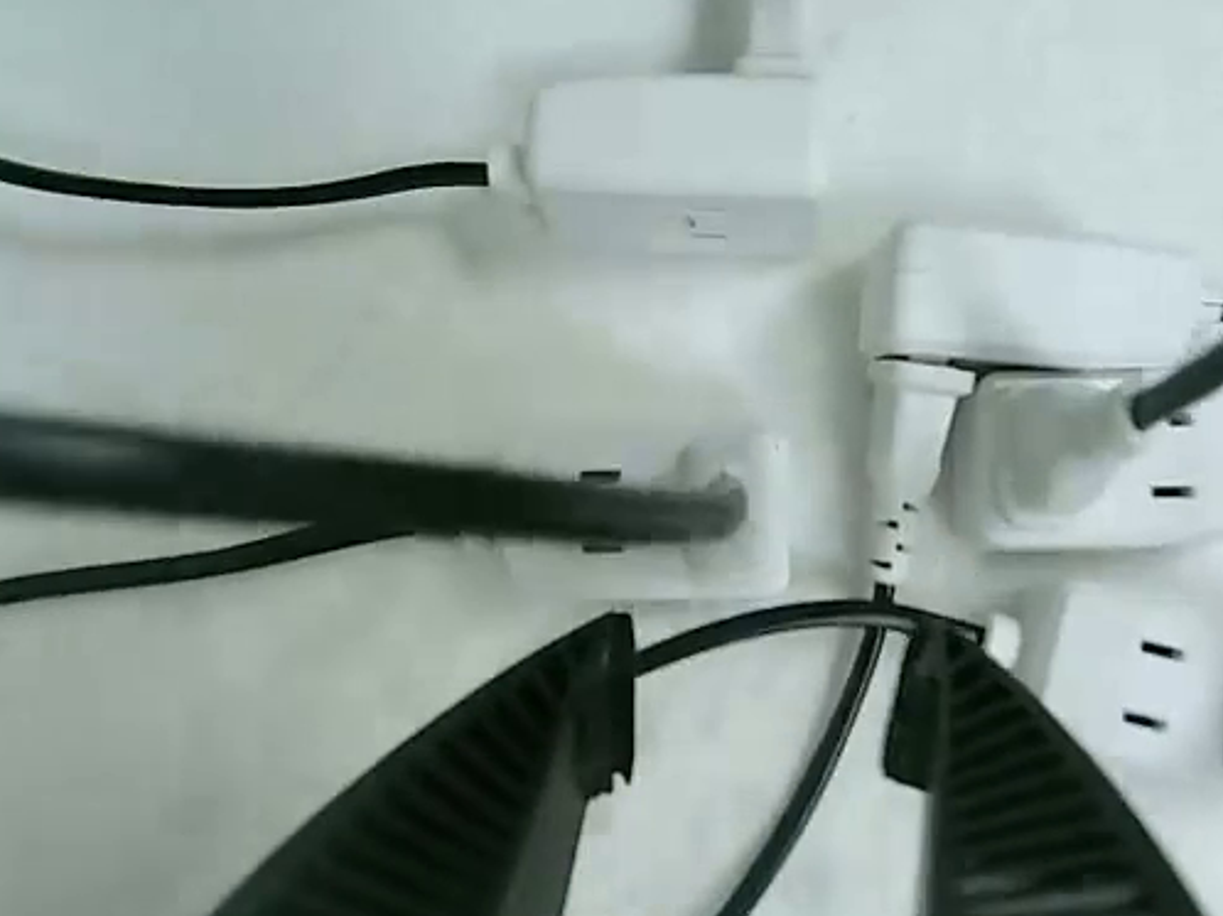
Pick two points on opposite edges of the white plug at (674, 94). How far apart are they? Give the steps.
True size: about 4.4 cm
Edges: (541, 94), (811, 94)
Size in pixels = 811 - 541 = 270 px
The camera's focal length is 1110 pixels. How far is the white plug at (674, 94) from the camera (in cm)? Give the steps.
Depth = focal length * true size / size in pixels = 1110 * 4.4 / 270 = 18.1 cm
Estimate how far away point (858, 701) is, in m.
0.197
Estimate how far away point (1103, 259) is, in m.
0.182
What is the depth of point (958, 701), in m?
0.118
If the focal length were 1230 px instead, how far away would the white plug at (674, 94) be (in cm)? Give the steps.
Depth = focal length * true size / size in pixels = 1230 * 4.4 / 270 = 20.0 cm
